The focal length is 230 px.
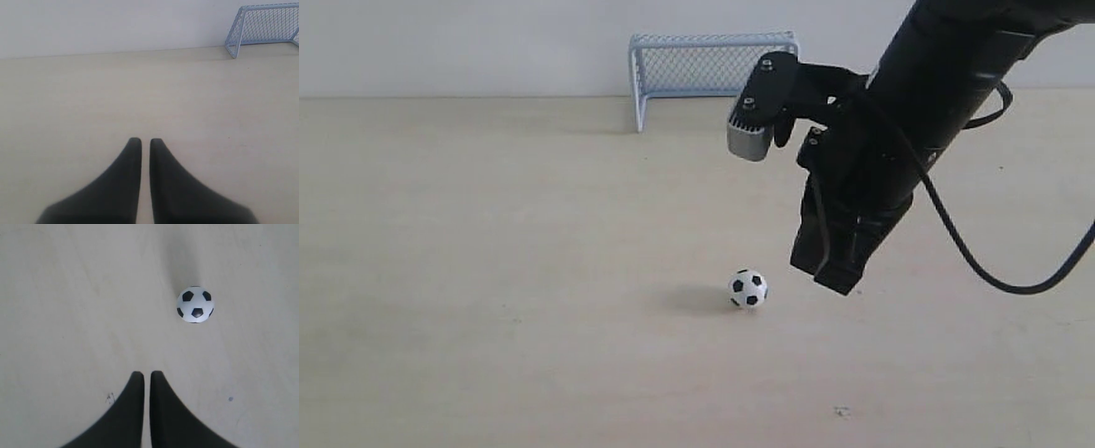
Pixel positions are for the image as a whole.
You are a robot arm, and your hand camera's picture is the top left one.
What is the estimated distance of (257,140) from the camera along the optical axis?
1.158ft

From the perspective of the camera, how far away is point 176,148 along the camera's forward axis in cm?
35.6

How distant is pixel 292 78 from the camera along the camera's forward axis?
48.3cm

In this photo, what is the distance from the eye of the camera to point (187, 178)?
3.27 inches

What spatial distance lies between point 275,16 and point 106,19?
1.427 feet

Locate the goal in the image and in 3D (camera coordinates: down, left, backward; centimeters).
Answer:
(264,27), at (-19.3, -30.1, -60.6)

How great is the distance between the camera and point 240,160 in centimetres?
32.6

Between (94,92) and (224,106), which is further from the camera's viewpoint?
(94,92)

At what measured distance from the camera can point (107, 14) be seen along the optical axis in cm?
61.6

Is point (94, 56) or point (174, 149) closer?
point (174, 149)

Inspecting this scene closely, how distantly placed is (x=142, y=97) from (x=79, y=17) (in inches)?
12.23

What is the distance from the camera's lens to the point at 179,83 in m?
0.51

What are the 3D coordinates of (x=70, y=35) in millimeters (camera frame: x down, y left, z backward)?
(-187, 219, -650)

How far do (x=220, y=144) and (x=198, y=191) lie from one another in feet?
0.98

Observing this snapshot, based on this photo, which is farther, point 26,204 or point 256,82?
point 256,82

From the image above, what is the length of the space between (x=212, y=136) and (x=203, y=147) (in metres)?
0.03

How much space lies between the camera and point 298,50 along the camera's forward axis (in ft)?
1.94

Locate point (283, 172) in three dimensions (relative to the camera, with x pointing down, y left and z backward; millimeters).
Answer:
(93, -176, -302)
